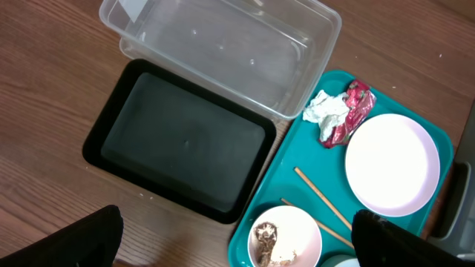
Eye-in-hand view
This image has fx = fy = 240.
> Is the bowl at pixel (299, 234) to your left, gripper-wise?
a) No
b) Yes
a)
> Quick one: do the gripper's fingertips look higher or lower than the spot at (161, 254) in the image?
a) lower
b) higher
b)
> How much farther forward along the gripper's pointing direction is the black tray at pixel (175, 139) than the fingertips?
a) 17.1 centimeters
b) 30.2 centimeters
b)
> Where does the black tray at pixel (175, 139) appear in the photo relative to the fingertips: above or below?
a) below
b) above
b)
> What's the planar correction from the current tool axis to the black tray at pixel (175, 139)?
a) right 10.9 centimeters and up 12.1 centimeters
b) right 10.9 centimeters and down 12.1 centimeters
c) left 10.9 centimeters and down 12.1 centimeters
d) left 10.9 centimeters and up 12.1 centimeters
c)
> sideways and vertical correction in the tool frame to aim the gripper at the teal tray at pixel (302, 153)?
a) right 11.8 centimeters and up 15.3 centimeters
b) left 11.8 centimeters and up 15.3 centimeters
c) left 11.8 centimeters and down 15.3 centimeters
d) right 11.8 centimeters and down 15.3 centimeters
d)
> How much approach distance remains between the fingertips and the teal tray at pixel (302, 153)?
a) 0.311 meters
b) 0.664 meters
a)
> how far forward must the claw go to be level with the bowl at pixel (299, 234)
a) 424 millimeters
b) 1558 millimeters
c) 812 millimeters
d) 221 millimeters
d)
